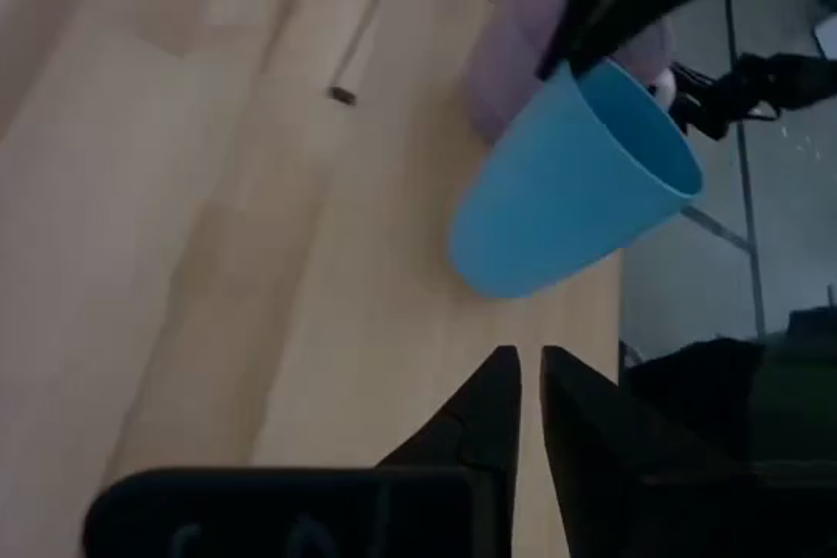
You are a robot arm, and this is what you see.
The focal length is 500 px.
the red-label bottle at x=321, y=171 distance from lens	not in this picture
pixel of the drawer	not found
